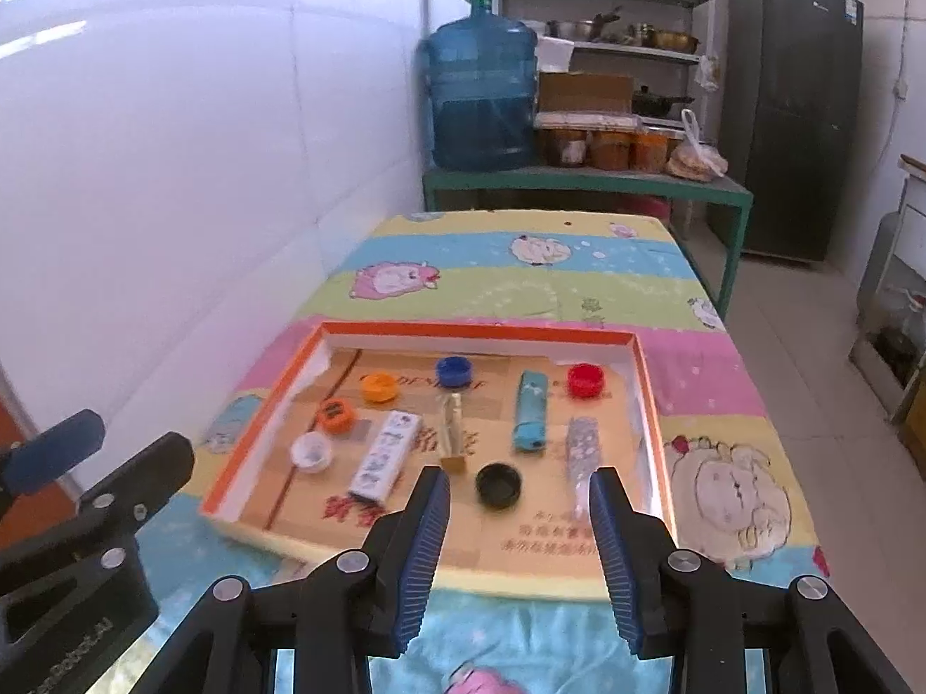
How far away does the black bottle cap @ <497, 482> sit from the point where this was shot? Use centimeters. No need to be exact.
~28 cm.
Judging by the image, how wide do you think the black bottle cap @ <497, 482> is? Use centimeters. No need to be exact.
~3 cm.
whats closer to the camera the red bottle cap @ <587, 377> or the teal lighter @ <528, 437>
The teal lighter.
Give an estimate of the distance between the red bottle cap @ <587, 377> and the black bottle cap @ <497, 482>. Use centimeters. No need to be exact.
~14 cm.
